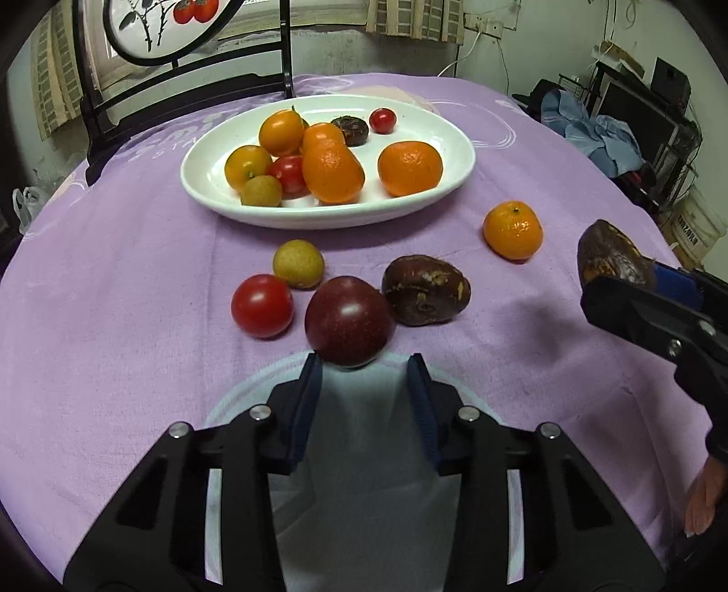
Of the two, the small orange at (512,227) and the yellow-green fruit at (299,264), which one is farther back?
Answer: the small orange
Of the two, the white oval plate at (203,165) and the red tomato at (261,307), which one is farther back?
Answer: the white oval plate
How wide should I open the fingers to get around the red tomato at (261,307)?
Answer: around 2.9 centimeters
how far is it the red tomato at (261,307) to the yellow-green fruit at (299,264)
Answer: around 3.1 centimeters
